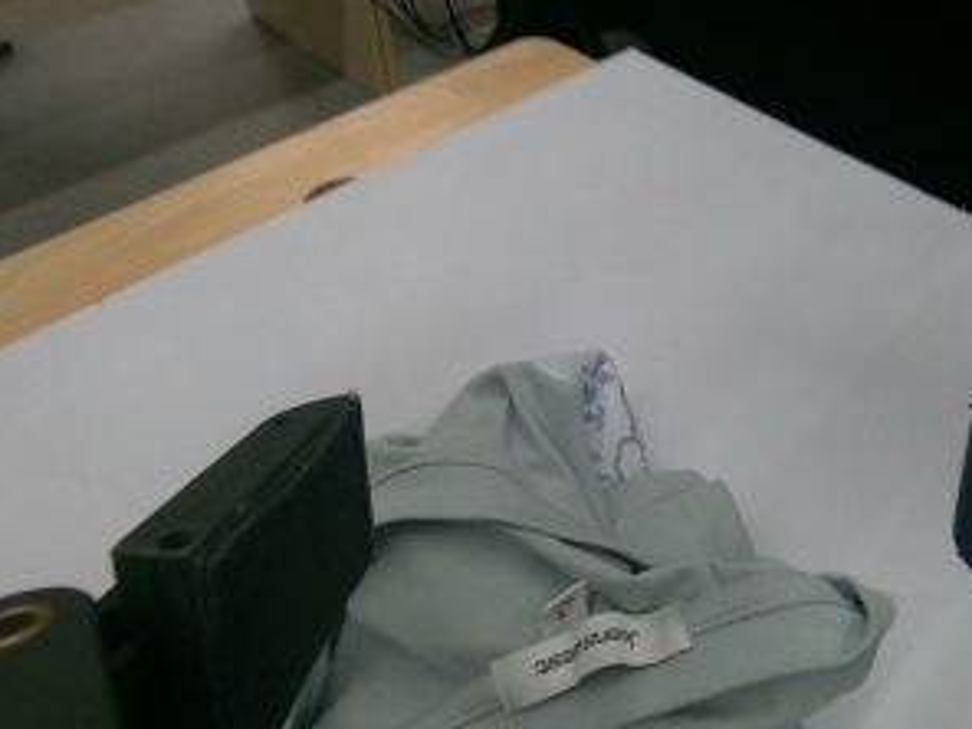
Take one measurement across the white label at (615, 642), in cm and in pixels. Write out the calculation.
Physical span ≈ 5.0 cm
Opposite edges: (498, 683), (681, 620)
Span in the image = √((681 - 498)² + (683 - 620)²) = 194 px
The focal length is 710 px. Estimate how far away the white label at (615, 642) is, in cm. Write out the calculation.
Depth = focal length · physical span / span in the image = 710 · 5.0 / 194 = 18.3 cm
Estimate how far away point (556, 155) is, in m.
0.457
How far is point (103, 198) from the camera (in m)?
1.363
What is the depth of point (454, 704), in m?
0.195
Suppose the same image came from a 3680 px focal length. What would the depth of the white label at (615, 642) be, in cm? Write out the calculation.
Depth = focal length · physical span / span in the image = 3680 · 5.0 / 194 = 94.8 cm
